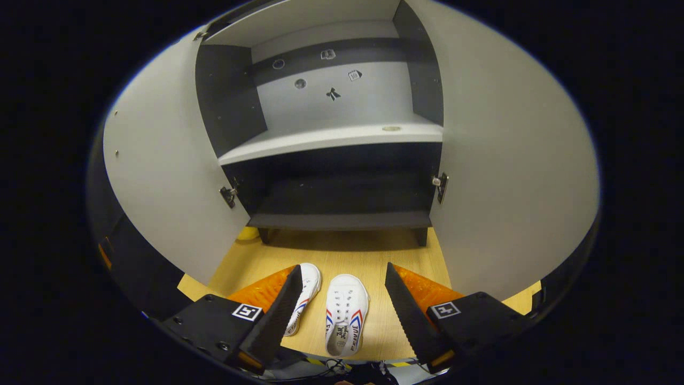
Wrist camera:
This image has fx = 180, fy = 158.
Which is more close to camera, the spot at (266, 163) or the spot at (257, 154)?

The spot at (257, 154).

How far from the camera would you say the spot at (357, 74) is? (Unit: centimeters) Roughly is fine. Don't use digits.

Thirty-eight centimetres.

Is it the spot at (222, 237) or the spot at (406, 159) that's farther from the camera?

The spot at (406, 159).

Compute the depth of the spot at (221, 239) in camera coordinates. (Unit: centimeters) Roughly is fine. Don't use digits.

Thirty centimetres.

Compute the norm of the vector from the spot at (257, 154) to the spot at (222, 237). (Unit: centimeters) Roughly is fine. Don't use digits.

Twenty-two centimetres.

Does the spot at (419, 123) fall at a range of less than 70 centimetres from the camera? Write 1 for yes and 0 for no.

1

If you measured straight from the spot at (357, 74) to the spot at (406, 159) with a ruler, what would you get? (Unit: centimeters) Roughly is fine. Don't use digits.

Thirty-four centimetres.

